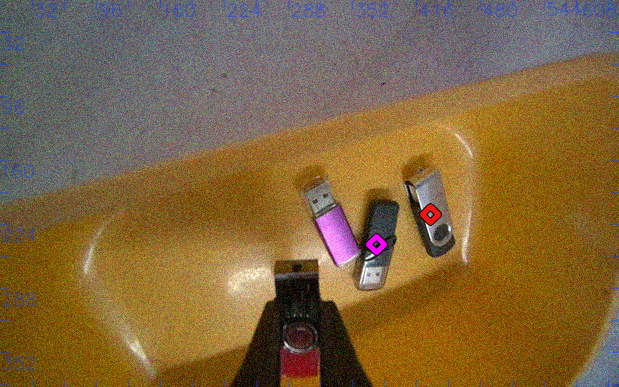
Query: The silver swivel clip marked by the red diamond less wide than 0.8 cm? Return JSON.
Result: {"answer": false}
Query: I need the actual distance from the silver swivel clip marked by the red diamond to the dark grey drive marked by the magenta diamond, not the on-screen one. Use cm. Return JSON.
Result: {"answer_cm": 3.6}
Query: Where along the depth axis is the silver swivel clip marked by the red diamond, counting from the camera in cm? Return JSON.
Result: {"answer_cm": 12.7}
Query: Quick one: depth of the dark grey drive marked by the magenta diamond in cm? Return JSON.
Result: {"answer_cm": 12.6}
